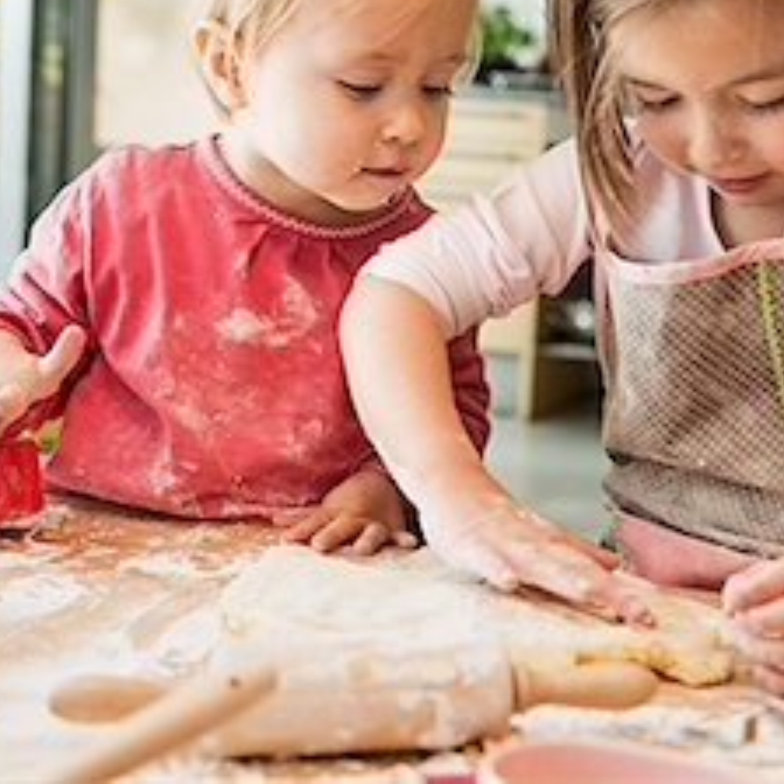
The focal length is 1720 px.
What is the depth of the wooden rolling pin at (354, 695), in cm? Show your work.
Opposite edges: (52, 714), (661, 683)
Physical span: about 25.2 cm
Span in the image = sqrt((661 - 52)^2 + (714 - 683)^2) = 610 px
Depth = focal length * physical span / span in the image = 1720 * 25.2 / 610 = 71.1 cm
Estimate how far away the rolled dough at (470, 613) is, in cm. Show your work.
Opposite edges: (222, 591), (721, 636)
Physical span: about 24.6 cm
Span in the image = sqrt((721 - 222)^2 + (636 - 591)^2) = 501 px
Depth = focal length * physical span / span in the image = 1720 * 24.6 / 501 = 84.5 cm
